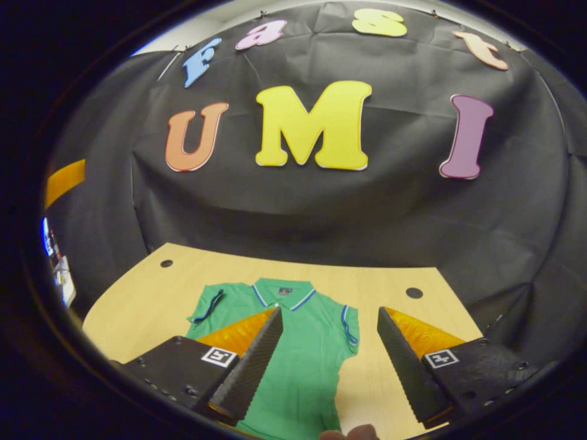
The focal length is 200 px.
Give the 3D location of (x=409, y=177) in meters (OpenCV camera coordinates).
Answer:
(0.316, -0.139, 0.466)

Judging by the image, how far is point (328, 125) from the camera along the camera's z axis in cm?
48.3

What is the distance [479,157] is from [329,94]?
492mm

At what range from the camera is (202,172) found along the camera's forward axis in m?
0.66

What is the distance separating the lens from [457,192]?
0.43 metres

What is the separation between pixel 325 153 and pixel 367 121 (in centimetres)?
15.7

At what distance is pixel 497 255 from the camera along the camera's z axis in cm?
36.4

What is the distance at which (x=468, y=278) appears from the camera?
1.459 ft

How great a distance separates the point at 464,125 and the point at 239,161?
27.72 inches

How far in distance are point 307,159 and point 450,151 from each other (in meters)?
0.42

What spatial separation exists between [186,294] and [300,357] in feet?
1.19

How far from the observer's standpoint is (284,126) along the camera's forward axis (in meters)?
0.53

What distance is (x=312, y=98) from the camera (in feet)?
1.53

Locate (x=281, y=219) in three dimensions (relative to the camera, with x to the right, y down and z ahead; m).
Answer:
(-0.040, -0.001, 0.645)

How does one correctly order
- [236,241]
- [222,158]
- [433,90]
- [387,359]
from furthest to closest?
[236,241] > [222,158] > [433,90] > [387,359]

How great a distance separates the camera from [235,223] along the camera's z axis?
27.72 inches

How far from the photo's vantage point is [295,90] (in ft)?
1.56

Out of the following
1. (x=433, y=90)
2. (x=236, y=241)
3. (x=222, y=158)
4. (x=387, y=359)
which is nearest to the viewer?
(x=387, y=359)

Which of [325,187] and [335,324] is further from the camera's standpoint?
[325,187]

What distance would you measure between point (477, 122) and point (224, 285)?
2.994ft

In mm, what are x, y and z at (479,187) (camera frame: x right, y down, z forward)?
(551, -121, 386)

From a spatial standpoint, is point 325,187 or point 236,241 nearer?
point 325,187

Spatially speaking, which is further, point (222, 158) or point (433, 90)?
point (222, 158)
